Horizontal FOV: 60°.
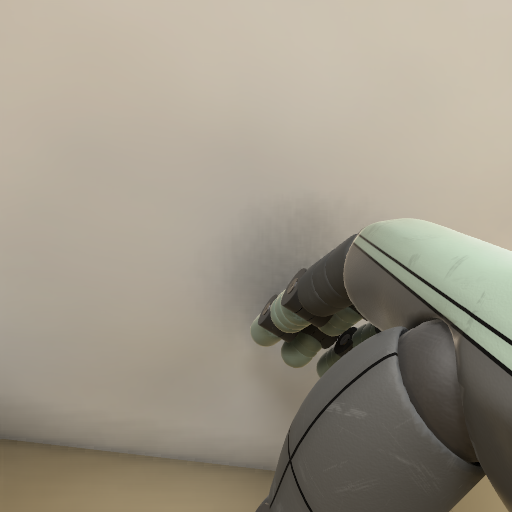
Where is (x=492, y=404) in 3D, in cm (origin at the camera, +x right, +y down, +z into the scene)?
(3.7, 2.3, 7.0)

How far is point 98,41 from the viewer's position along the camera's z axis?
167 mm

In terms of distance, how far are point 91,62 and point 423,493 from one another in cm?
17.5

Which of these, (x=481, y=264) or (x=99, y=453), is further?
(x=99, y=453)

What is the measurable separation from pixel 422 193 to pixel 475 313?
0.182 metres

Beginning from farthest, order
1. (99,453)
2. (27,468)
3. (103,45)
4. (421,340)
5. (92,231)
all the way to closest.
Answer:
(99,453) > (27,468) > (92,231) > (103,45) > (421,340)

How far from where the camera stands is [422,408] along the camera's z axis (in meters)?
0.084

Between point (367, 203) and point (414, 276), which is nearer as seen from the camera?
point (414, 276)

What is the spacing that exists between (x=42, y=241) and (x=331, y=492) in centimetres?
17.2

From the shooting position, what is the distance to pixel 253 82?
191mm

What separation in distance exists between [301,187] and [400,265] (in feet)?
0.395

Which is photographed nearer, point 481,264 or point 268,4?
point 481,264

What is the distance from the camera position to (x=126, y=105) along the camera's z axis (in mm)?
182

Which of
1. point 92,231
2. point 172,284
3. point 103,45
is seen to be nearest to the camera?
point 103,45

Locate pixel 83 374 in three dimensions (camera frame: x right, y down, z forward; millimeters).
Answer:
(-101, 69, 260)

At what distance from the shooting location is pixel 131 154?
194mm

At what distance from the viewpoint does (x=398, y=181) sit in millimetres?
241

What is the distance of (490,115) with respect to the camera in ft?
0.763

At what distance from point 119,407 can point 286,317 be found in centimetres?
14.4

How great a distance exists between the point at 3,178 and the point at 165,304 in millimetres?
101

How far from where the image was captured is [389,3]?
7.37 inches

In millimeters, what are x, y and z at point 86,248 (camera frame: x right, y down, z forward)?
(-82, -4, 214)

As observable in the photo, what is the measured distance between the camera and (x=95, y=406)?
277mm
